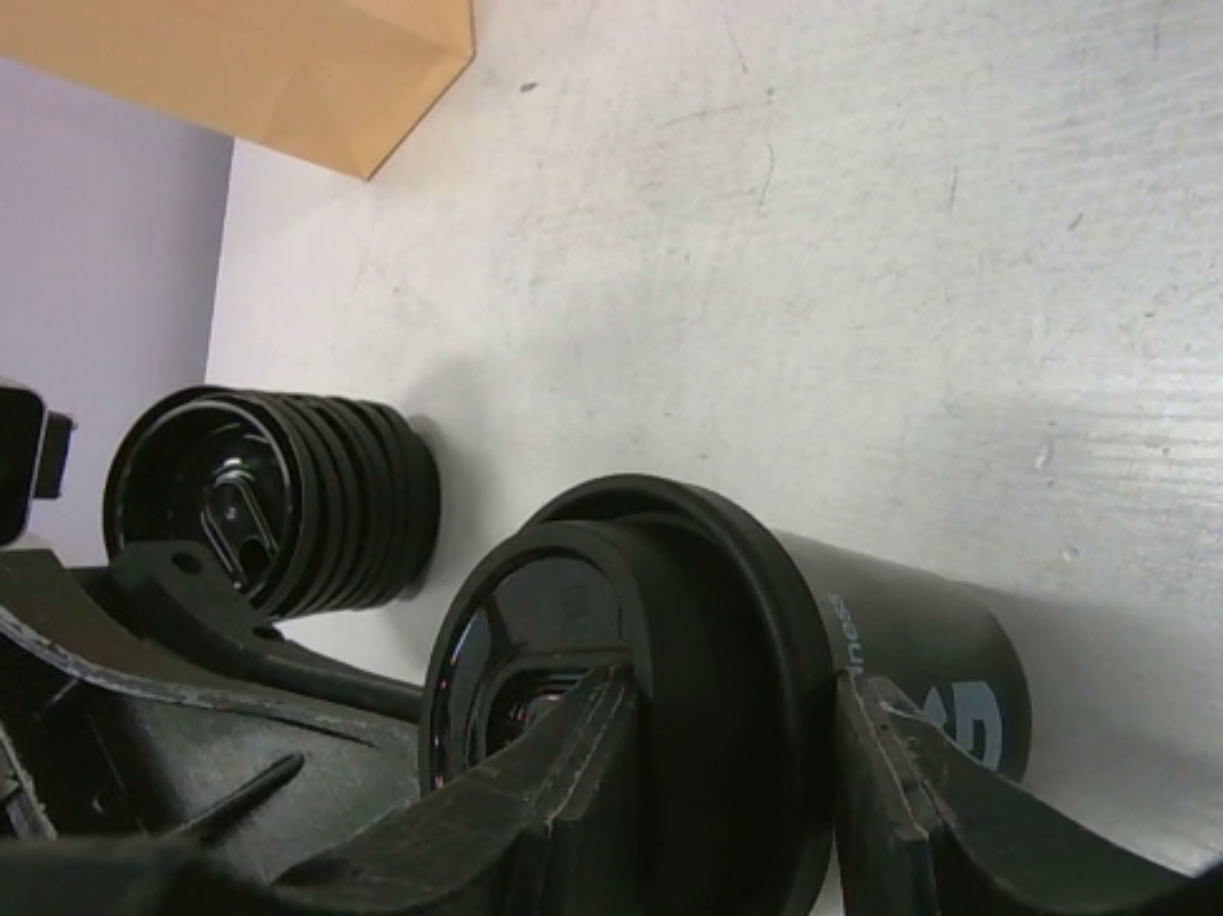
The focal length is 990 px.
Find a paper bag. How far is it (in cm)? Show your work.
Position in the image: (308, 46)
Opposite edges: (8, 55), (469, 55)
Size in the image = 469 - 8 = 461 px
Physical size ≈ 18.5 cm
Depth = focal length × physical size / size in the image = 990 × 18.5 / 461 = 39.7 cm
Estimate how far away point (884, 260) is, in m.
0.26
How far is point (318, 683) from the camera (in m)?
0.22
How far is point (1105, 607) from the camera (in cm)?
20.4
